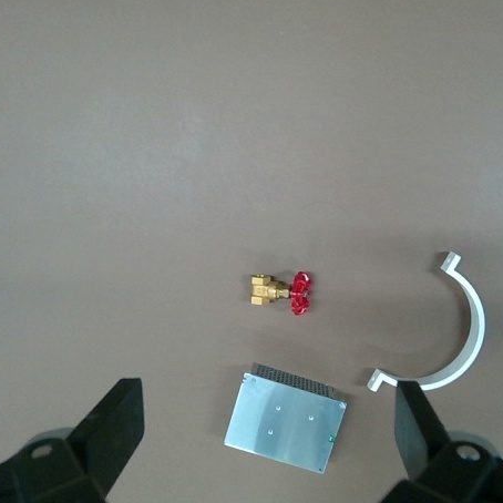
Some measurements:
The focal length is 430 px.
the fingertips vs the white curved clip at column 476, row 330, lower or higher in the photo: lower
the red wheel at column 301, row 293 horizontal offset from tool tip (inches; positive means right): +0.7
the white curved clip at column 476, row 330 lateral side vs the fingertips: right
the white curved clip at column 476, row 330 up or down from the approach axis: down
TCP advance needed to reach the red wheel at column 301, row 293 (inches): 13.3
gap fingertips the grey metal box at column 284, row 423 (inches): 15.5
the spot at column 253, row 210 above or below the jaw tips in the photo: above
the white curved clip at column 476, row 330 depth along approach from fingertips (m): 0.355
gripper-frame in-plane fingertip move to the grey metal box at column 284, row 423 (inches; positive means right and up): (-0.2, -7.5)
